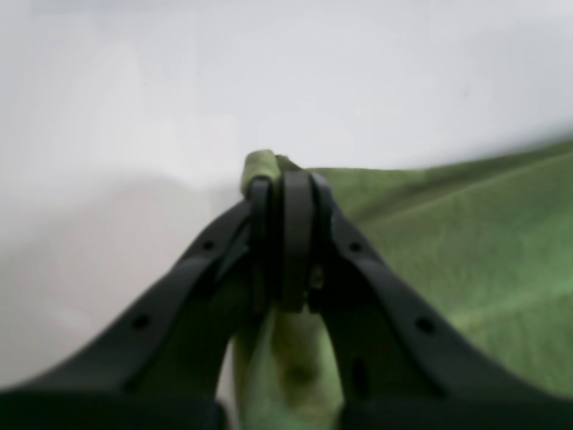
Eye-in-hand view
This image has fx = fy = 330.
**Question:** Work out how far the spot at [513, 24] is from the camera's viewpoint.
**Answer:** 19.1 centimetres

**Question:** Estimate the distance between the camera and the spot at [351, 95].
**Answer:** 17.9 centimetres

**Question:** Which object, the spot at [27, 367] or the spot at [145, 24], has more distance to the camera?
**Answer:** the spot at [145, 24]

